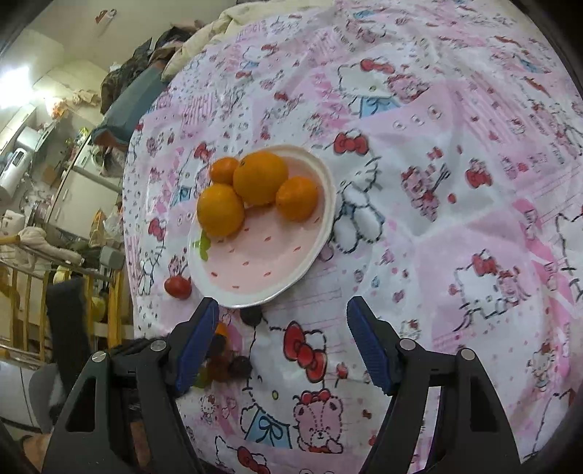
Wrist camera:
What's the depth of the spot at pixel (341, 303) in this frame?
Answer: 0.179 m.
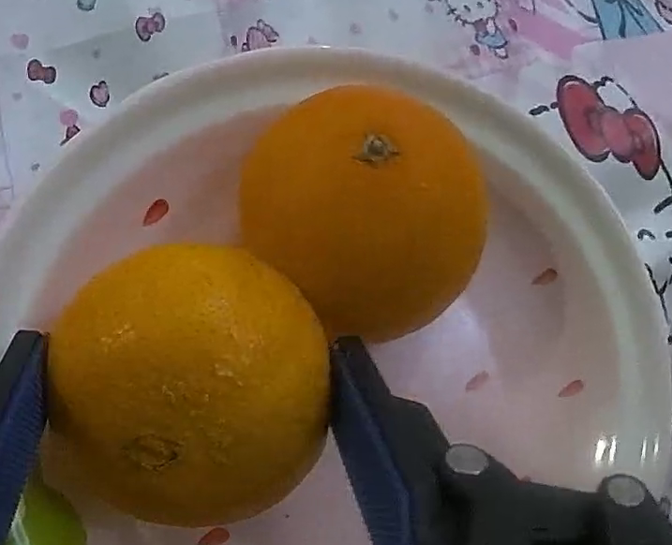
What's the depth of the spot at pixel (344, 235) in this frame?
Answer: 0.122 m.
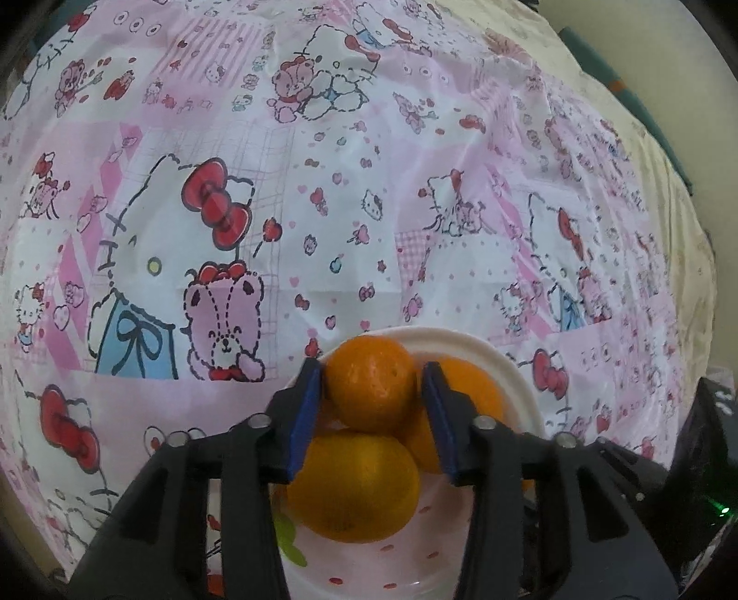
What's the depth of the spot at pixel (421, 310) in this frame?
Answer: 0.173 m.
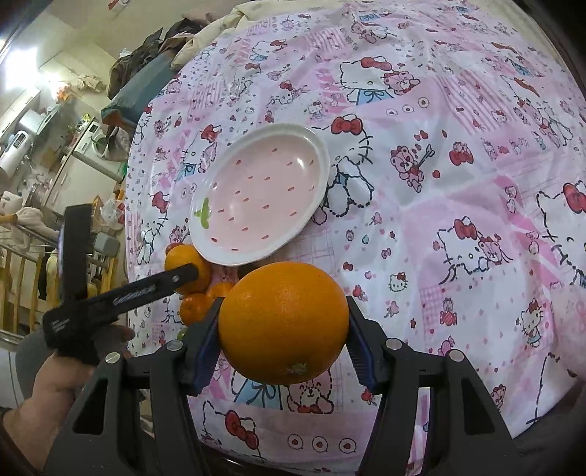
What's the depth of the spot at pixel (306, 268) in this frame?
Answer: 0.098 m.
